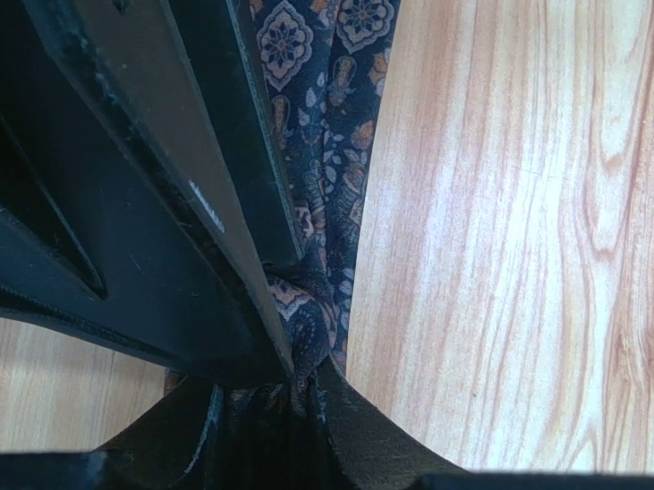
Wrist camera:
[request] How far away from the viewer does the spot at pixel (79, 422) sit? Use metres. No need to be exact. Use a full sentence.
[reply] The z-distance from the camera to the spot at pixel (79, 422) is 0.15 m.
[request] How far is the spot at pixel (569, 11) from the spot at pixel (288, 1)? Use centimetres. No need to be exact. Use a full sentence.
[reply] As the crow flies, the spot at pixel (569, 11) to the spot at pixel (288, 1) is 8 cm.
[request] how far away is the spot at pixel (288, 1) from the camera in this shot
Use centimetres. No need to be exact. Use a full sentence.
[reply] The camera sees the spot at pixel (288, 1) at a depth of 15 cm.
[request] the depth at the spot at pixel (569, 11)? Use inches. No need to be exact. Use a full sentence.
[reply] The z-distance from the camera to the spot at pixel (569, 11) is 7 in.
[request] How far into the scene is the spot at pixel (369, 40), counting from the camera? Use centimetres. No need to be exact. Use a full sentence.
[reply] Measured from the camera, the spot at pixel (369, 40) is 16 cm away.
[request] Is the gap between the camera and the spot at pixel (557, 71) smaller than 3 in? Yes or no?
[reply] no
